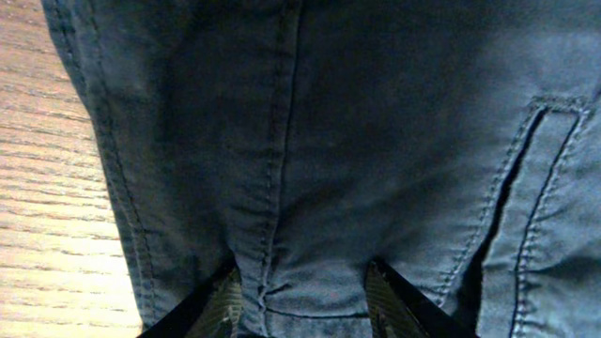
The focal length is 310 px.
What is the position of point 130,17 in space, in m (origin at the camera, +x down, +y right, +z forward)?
(-0.034, -0.038, 0.067)

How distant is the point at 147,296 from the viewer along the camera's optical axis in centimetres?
9.4

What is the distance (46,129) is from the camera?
2.89 inches

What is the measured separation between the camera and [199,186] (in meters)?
0.082

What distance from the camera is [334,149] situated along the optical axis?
85 mm

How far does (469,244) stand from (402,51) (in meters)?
0.068

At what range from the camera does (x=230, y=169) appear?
8.2cm

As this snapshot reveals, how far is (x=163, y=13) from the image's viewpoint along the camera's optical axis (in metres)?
0.068

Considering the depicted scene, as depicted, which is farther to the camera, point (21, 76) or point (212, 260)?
point (212, 260)

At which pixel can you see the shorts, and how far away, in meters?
[328,141], 0.084 meters

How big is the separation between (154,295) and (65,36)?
7.4 centimetres

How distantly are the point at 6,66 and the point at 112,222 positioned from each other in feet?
0.143

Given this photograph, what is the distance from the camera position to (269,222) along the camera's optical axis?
89 mm

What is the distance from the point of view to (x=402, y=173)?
90 mm

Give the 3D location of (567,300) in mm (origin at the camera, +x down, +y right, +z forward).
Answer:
(52, 104, 119)

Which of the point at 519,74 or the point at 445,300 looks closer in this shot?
the point at 519,74

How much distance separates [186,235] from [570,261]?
5.43 inches
